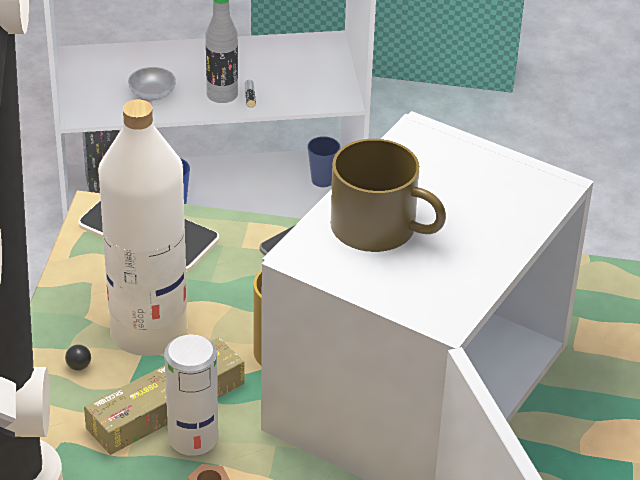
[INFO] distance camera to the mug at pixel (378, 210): 1.75 m
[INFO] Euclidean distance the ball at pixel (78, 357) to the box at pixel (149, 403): 0.11 m
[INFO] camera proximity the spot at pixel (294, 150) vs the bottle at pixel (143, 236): the bottle at pixel (143, 236)
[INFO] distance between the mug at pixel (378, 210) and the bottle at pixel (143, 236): 0.28 m
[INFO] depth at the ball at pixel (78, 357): 1.96 m
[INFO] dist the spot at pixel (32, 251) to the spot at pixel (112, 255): 1.65 m
